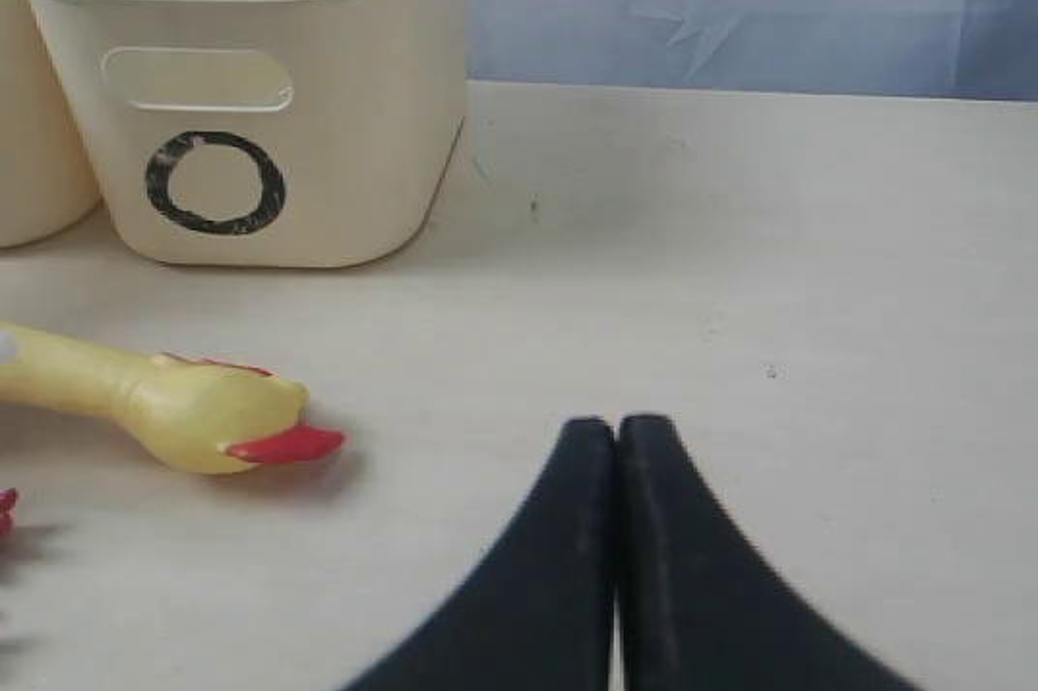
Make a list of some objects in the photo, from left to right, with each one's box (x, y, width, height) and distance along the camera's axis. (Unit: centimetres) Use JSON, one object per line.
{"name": "yellow rubber chicken", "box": [0, 321, 345, 153], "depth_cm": 34.7}
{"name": "red object", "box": [225, 420, 120, 45], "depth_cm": 35.8}

